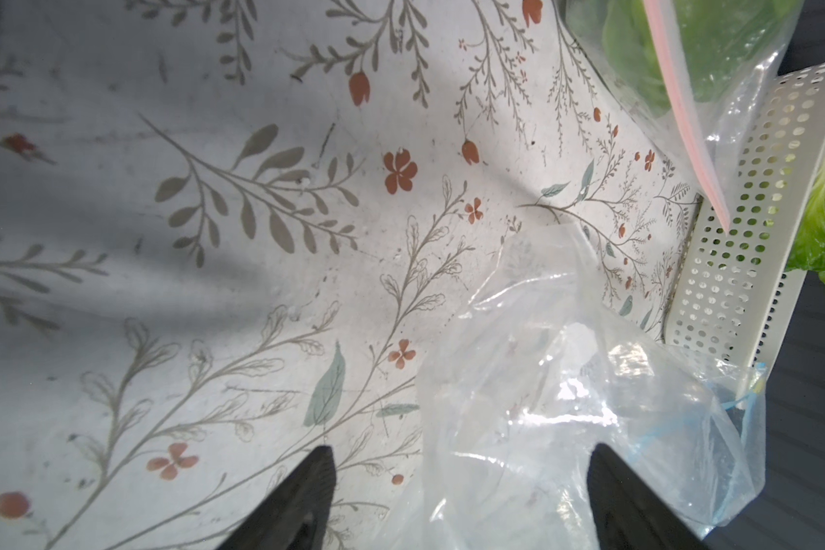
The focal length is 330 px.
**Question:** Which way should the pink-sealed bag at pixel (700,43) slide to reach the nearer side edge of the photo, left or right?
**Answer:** right

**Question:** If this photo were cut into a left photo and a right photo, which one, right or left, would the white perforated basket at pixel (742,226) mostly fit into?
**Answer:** right

